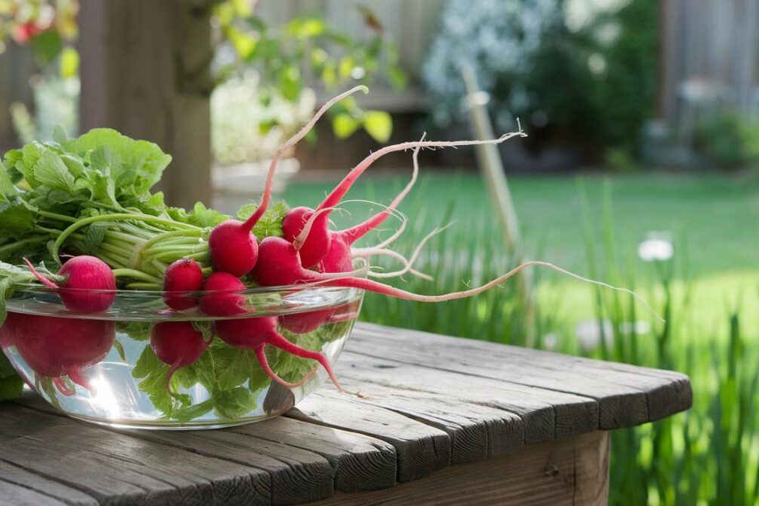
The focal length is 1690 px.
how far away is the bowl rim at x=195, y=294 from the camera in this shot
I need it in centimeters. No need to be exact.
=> 91 centimeters
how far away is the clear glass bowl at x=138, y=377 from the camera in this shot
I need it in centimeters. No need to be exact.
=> 93 centimeters
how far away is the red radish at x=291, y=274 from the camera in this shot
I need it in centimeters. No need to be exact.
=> 95 centimeters
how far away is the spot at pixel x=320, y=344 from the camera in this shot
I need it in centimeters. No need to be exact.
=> 97 centimeters
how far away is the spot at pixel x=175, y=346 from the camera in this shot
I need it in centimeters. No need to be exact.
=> 91 centimeters
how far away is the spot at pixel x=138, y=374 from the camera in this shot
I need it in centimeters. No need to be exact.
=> 93 centimeters
